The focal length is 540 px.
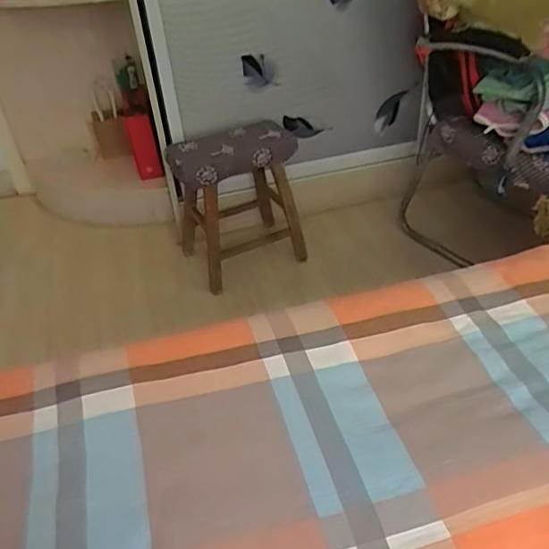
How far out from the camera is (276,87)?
164.2cm

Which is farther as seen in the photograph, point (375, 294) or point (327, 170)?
point (327, 170)

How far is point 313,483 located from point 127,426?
240mm

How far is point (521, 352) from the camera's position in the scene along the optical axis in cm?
75.0

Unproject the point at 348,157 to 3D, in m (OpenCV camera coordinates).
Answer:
(0.249, -0.394, 1.821)

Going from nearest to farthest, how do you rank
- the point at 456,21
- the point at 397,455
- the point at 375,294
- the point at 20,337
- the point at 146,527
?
the point at 146,527 → the point at 397,455 → the point at 375,294 → the point at 456,21 → the point at 20,337

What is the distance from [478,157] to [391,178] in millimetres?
479

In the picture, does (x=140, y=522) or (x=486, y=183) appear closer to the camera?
(x=140, y=522)

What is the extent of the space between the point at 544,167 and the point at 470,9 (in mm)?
398

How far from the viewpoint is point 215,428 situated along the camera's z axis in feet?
2.16

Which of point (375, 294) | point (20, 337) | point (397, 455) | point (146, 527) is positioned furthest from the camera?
point (20, 337)

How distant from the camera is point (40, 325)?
1.81m

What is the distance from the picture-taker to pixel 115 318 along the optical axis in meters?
1.84

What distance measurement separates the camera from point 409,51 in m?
1.62

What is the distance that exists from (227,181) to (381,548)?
1.34 meters

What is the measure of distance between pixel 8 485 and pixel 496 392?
2.021 feet

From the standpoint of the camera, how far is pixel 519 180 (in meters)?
1.31

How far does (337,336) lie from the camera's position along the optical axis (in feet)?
2.55

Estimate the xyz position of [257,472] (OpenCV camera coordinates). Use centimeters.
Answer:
(-2.0, 22.8, 62.1)

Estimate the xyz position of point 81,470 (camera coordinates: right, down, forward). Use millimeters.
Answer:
(-226, 231, 634)

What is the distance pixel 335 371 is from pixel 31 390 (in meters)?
0.41

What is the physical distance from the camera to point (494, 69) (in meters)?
1.22

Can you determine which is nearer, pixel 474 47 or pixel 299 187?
pixel 474 47
